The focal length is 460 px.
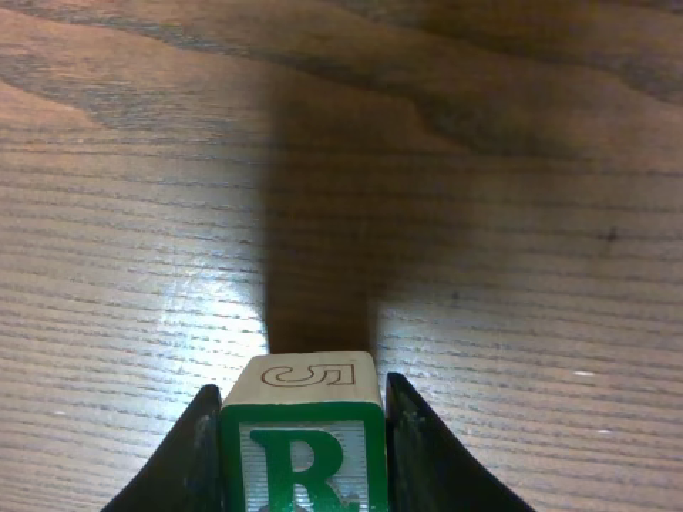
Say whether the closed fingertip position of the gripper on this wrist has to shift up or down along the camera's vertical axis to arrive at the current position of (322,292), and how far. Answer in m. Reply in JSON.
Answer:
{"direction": "up", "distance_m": 0.025}

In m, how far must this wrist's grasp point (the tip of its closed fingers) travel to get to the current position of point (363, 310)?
0.036

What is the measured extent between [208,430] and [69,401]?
0.260ft

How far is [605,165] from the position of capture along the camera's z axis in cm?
11.2

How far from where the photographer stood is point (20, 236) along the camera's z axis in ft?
0.379

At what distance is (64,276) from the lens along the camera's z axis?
0.118 meters

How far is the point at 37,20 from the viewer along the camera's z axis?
0.338 ft

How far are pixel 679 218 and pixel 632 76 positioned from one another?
3.5 centimetres

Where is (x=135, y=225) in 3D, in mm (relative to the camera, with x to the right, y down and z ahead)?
(-53, -8, 115)

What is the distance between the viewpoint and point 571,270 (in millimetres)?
118

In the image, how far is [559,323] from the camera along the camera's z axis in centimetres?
12.1

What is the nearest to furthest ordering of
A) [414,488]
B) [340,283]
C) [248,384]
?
[414,488]
[248,384]
[340,283]

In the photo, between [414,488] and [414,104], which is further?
[414,104]

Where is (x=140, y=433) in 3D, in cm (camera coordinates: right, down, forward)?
(-5.9, 5.2, 12.9)

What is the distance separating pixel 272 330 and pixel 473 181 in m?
0.062

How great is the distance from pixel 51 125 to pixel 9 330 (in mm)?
60

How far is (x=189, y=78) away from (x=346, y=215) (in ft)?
0.164

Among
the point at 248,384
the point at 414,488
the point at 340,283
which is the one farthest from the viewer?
the point at 340,283

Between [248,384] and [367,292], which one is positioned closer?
[248,384]

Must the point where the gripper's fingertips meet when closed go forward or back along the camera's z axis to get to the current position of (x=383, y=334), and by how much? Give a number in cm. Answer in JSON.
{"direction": "forward", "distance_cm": 2.7}

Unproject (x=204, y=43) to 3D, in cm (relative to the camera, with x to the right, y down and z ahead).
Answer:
(-3.2, -5.0, 10.5)

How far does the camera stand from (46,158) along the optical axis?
0.364 ft

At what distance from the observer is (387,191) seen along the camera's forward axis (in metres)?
0.113

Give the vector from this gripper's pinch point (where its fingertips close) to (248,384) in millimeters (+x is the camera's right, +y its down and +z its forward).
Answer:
(-8, -8, -2)

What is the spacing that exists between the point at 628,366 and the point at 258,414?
0.095 meters

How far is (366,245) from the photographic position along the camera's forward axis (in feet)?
0.381
